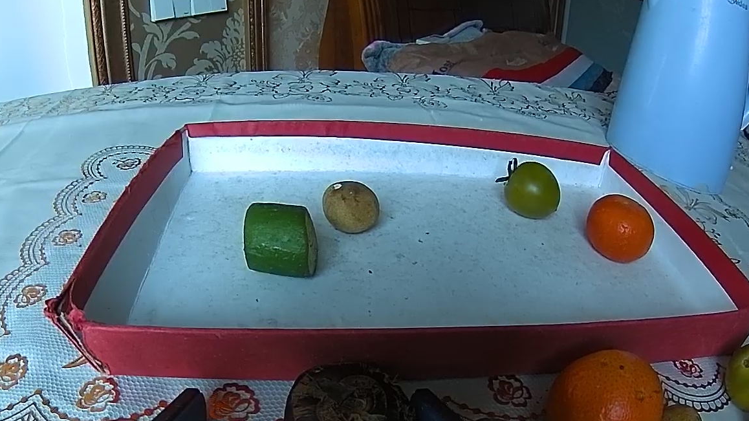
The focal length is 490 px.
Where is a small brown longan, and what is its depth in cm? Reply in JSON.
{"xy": [350, 207], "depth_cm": 24.2}
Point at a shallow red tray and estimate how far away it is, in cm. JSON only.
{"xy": [416, 350], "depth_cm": 16.0}
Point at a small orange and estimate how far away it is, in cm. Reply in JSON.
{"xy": [620, 227], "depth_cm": 23.0}
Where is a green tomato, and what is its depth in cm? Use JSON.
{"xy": [531, 189], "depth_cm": 26.0}
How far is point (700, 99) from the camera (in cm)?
31.7
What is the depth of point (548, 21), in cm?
217.2
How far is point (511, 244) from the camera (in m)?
0.252
